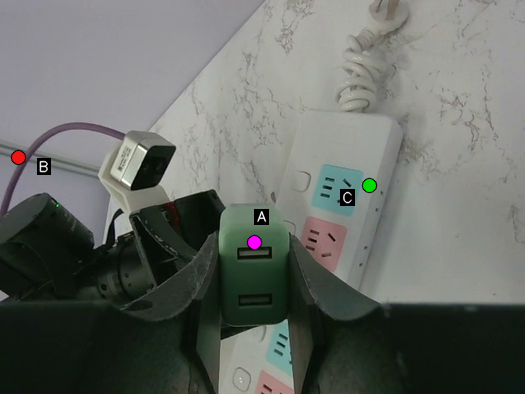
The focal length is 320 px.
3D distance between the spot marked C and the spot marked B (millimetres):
953
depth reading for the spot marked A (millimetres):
114
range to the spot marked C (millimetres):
230
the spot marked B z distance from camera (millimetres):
845
